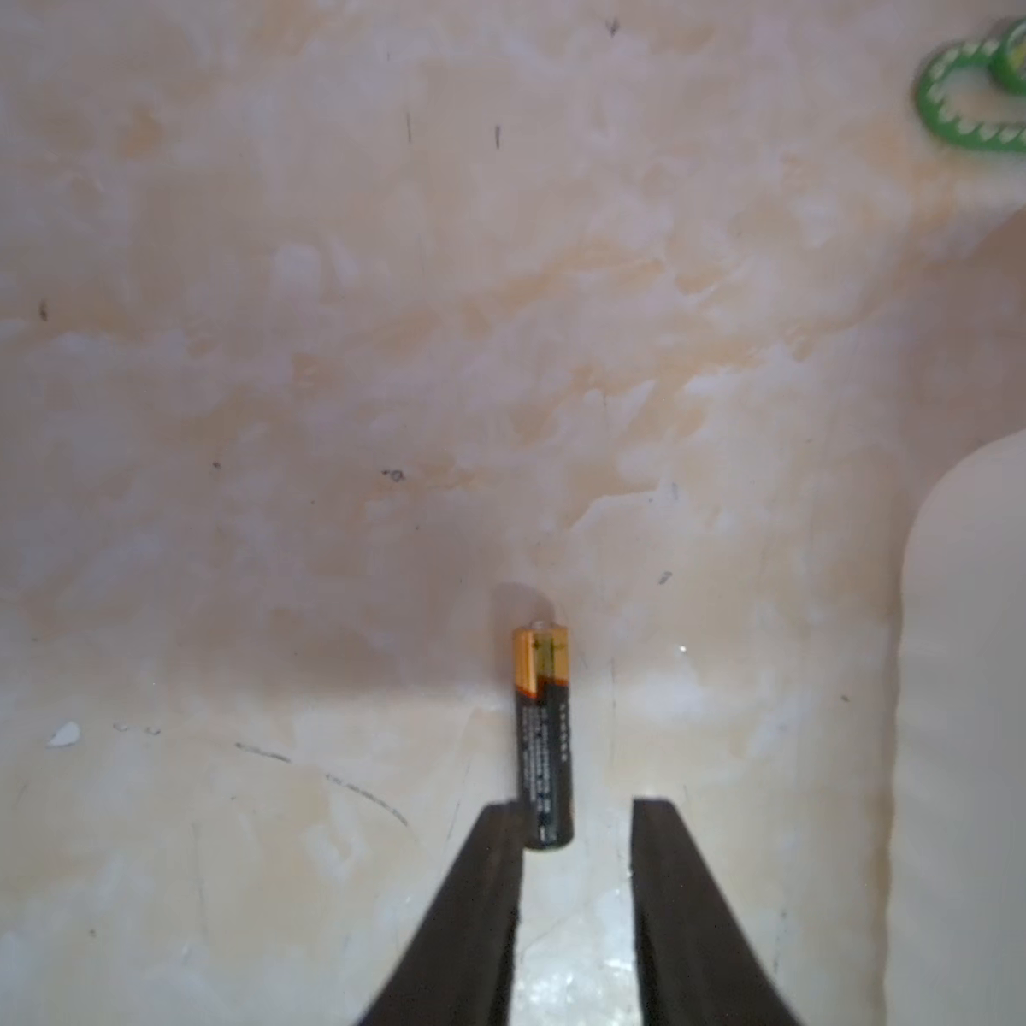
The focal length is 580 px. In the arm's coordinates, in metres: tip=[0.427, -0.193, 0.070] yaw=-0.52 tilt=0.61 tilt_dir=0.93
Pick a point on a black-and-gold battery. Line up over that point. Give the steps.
Black-and-gold battery: at (544, 639)
Spot straight below the gripper: (555, 757)
Error right in the image ≈ -0.002 m
Error up in the image ≈ 0.026 m
Image right, in the arm's axes = (cos(yaw), sin(yaw)) = (cos(-0.52), sin(-0.52)) = (0.868, -0.497)
Image up, in the arm's axes = (-sin(yaw), cos(yaw)) = (0.497, 0.868)
Move = error right × image right + error up × image up = -0.002 × (0.868, -0.497) + 0.026 × (0.497, 0.868) = (0.011, 0.024) m
Goal = tip + move = (0.427, -0.193) + (0.011, 0.024) = (0.438, -0.169) m
Length of the move = √(0.011² + 0.024²) = 0.026 m
Lined up before the move (within 0.02 m)? 0.026 ≥ 0.02, so no
